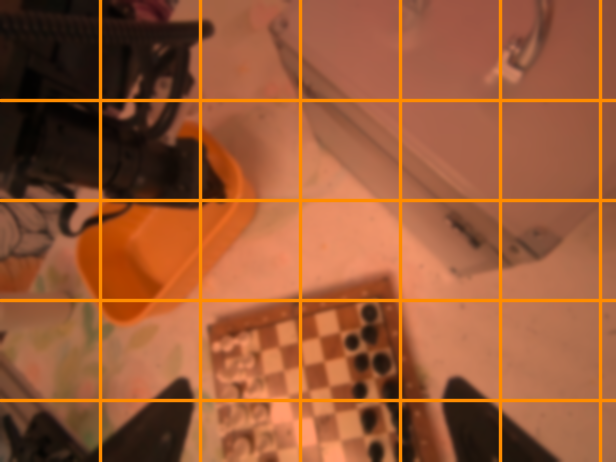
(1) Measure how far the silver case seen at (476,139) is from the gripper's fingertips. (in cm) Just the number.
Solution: 16.1
